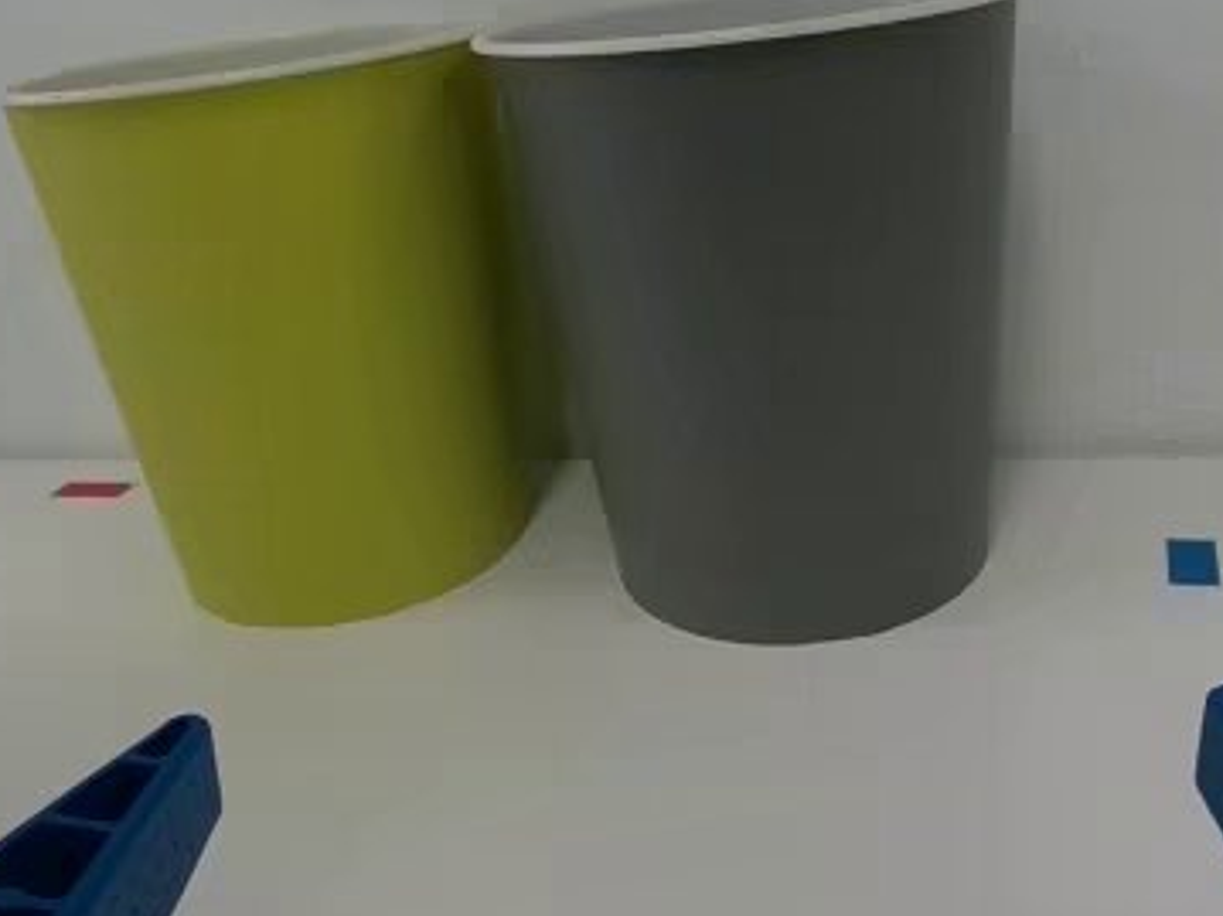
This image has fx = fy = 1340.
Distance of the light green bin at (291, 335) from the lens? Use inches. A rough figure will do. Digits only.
20
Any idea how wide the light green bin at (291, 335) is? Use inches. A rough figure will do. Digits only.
7
